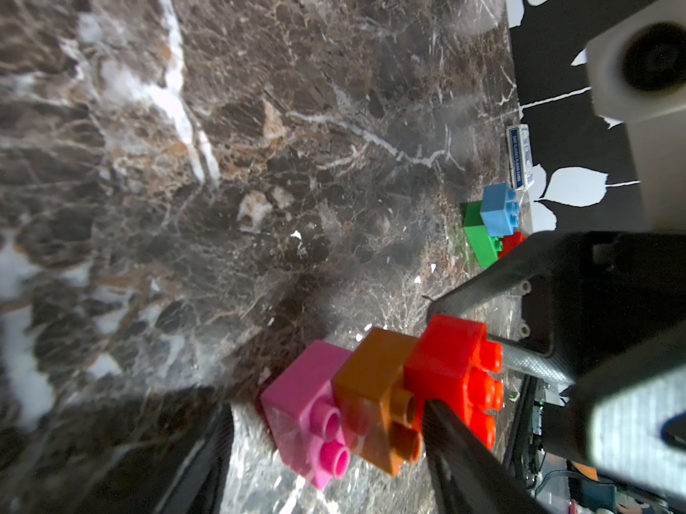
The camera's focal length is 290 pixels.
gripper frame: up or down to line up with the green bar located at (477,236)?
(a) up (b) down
b
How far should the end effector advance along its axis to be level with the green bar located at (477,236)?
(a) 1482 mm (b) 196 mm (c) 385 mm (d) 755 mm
b
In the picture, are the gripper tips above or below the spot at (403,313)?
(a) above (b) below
b
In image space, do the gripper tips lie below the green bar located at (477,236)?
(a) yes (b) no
a
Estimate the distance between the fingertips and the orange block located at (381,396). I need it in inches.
0.8 in
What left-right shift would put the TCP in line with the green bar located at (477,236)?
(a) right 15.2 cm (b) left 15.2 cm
a
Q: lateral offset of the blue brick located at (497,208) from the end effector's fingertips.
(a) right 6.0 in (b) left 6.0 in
a
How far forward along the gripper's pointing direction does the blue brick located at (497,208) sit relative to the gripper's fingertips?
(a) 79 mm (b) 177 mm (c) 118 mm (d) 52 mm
b
